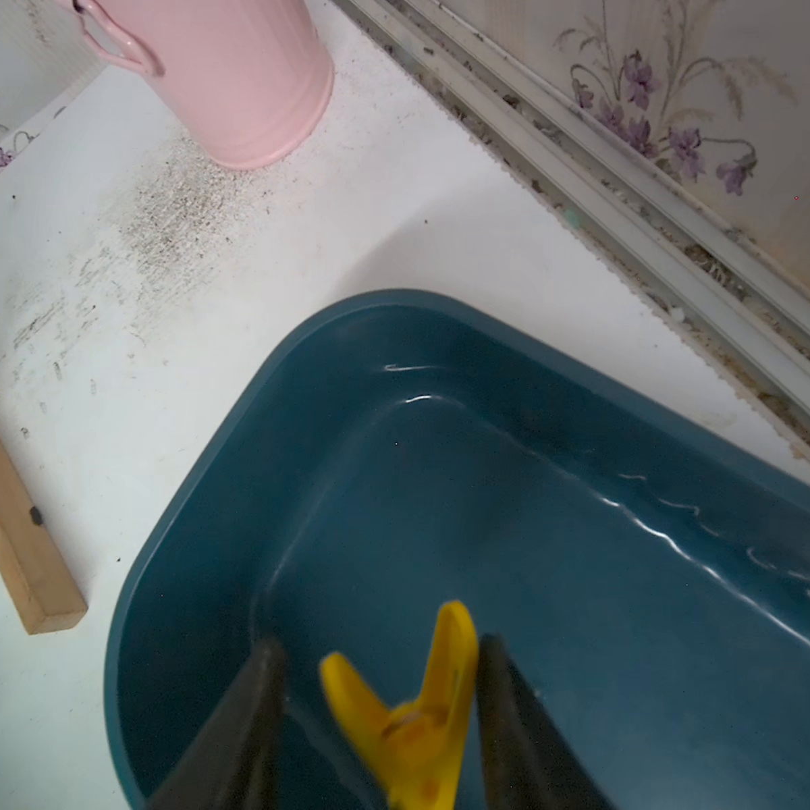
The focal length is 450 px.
would 0.013 meters of forward travel leave the gripper short of the dark blue tray at (754,653)
yes
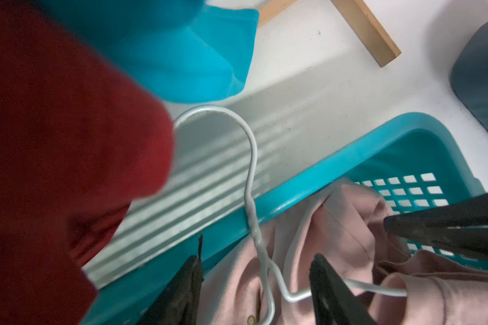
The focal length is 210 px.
would 0.06 meters of forward travel leave the gripper short of the basket at (405,159)
yes
